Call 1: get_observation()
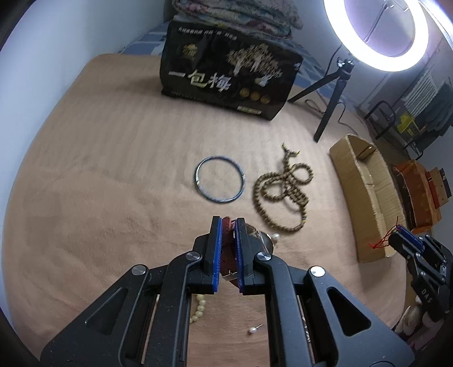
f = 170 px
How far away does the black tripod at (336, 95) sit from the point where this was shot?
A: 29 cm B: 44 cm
A: 29 cm

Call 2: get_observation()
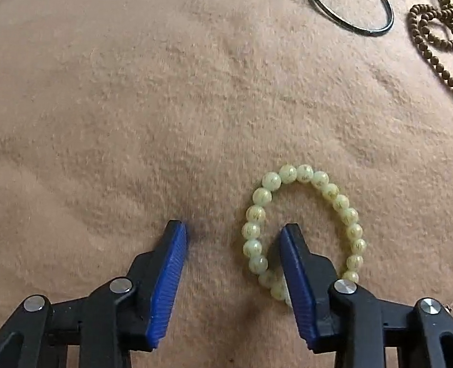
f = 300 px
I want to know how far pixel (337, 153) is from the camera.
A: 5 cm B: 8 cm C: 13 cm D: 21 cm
C: 13 cm

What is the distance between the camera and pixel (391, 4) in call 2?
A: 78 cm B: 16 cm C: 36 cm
B: 16 cm

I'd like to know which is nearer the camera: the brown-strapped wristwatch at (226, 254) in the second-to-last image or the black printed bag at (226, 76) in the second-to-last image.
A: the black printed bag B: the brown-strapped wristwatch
B: the brown-strapped wristwatch

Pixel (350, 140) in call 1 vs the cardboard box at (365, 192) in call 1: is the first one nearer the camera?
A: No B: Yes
A: No

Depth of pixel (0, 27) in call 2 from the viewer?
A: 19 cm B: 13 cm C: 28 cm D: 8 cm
B: 13 cm

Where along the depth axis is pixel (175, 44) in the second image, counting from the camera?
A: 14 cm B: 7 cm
A: 14 cm

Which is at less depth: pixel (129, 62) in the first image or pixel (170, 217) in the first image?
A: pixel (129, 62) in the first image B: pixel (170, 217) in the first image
B: pixel (170, 217) in the first image

